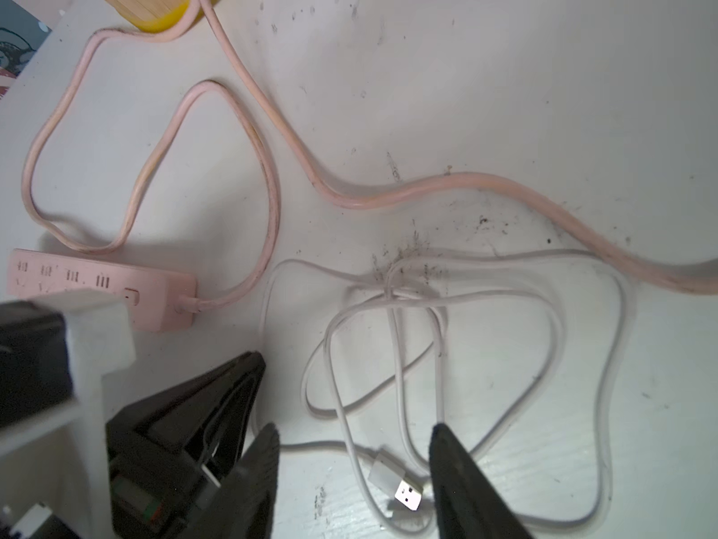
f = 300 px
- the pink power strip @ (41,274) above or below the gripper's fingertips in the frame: above
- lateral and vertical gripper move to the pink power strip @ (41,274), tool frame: 29.1 centimeters to the left, 4.3 centimeters down
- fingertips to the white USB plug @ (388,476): 2.1 centimeters to the right, 9.9 centimeters down, 4.8 centimeters forward
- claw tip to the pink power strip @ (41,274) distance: 34.7 centimeters
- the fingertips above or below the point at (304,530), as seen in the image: above
